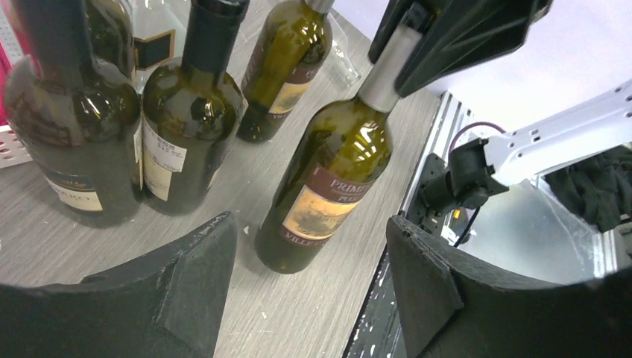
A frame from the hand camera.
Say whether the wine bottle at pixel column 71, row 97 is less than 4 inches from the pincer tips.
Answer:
nope
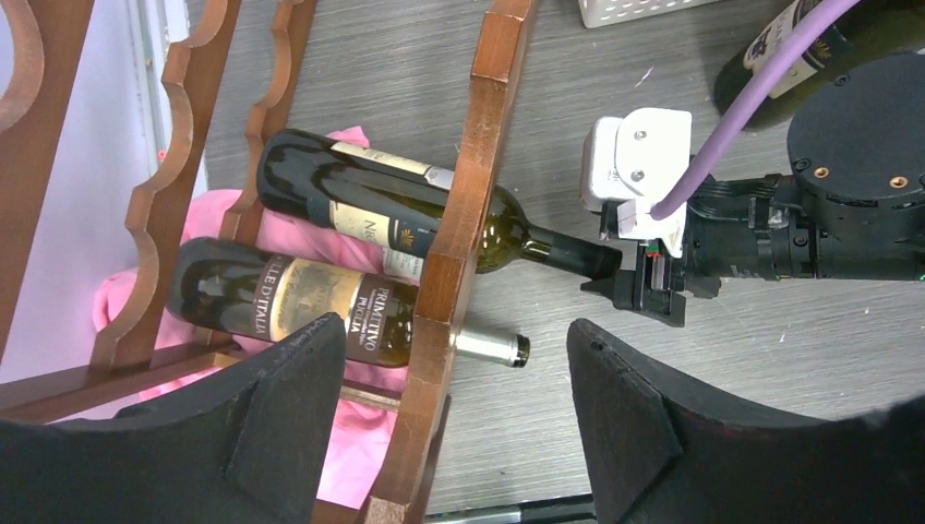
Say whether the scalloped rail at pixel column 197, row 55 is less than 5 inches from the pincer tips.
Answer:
nope
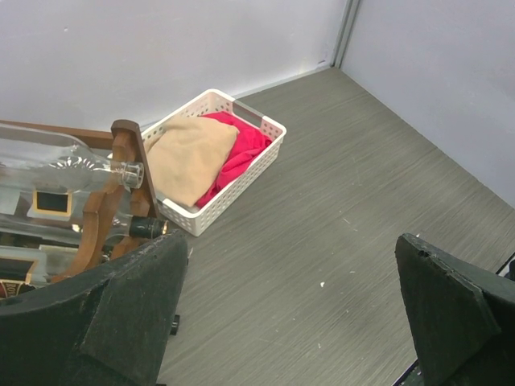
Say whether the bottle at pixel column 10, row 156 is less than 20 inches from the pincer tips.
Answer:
yep
